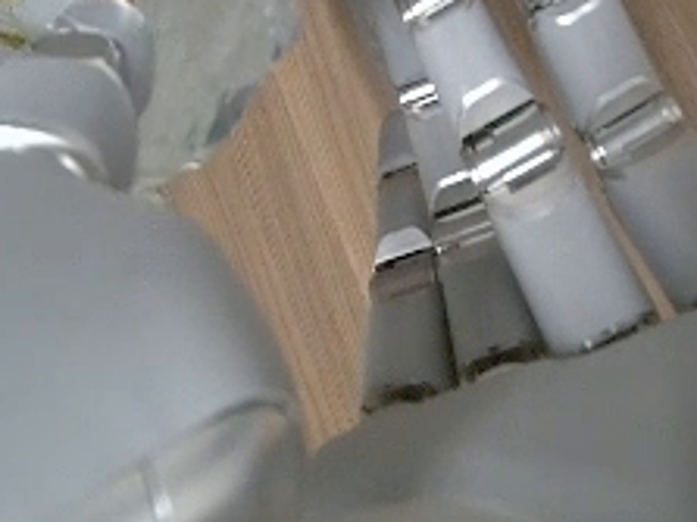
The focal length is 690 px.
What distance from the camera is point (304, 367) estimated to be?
531mm

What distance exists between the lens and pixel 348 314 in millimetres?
490

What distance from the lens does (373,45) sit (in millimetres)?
442

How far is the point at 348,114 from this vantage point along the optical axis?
46.4 centimetres

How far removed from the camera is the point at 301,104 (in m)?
0.49

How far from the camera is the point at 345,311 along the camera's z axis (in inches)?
19.41
